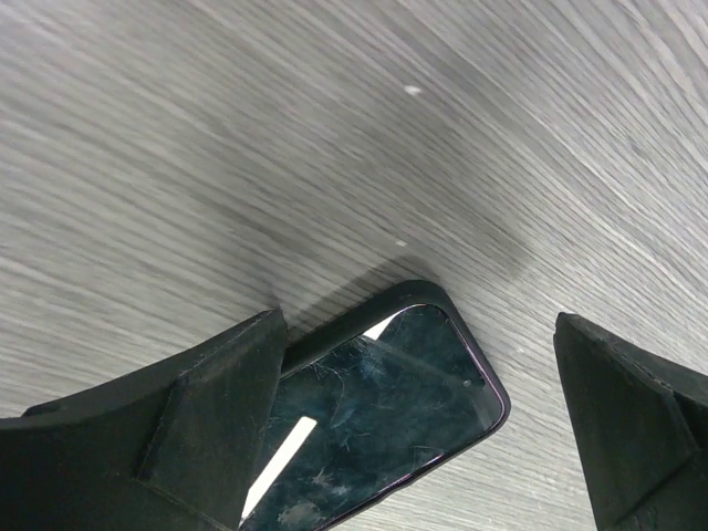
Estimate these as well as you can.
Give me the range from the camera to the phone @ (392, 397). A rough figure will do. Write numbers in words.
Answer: six inches
